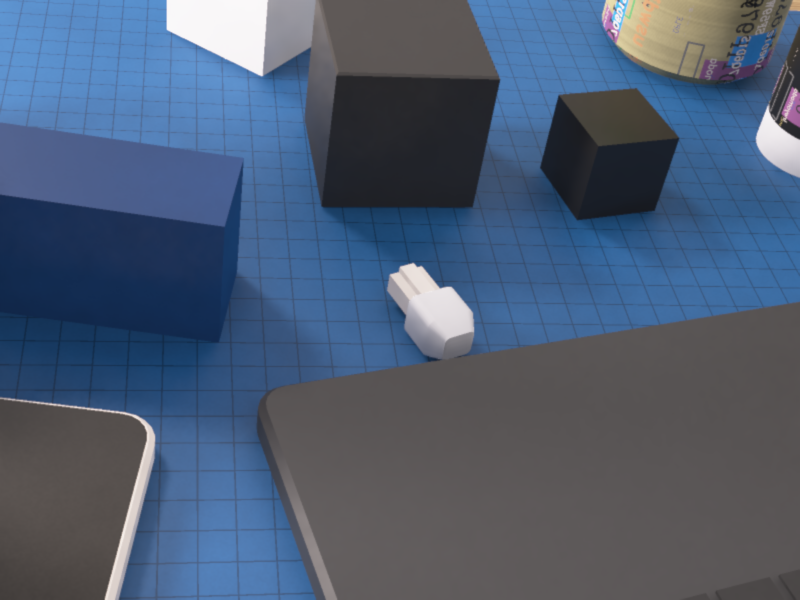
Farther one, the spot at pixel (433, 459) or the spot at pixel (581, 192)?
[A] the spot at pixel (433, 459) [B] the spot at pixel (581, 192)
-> B
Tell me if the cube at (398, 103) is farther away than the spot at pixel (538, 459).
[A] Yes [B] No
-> A
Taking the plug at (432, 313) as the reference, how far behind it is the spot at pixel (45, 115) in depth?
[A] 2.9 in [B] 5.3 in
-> A
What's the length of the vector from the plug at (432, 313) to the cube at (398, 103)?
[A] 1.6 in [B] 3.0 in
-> B
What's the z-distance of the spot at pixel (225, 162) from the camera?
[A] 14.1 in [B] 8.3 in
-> A
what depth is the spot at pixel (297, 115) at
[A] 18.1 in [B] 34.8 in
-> A
